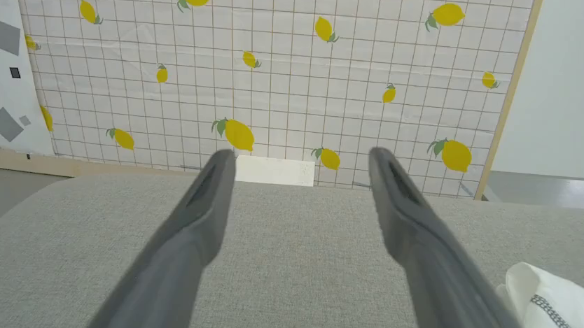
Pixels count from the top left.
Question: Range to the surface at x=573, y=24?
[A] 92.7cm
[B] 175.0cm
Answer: [A] 92.7cm

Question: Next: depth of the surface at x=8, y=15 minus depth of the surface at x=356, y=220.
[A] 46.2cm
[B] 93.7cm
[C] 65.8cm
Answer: [A] 46.2cm

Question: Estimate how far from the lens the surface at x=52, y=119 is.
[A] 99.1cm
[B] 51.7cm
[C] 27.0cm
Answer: [A] 99.1cm

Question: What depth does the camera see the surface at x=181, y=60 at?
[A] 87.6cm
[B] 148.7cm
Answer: [A] 87.6cm

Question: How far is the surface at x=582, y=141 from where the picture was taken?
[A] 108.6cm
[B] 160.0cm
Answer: [A] 108.6cm

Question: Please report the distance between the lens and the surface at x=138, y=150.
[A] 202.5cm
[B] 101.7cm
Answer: [B] 101.7cm

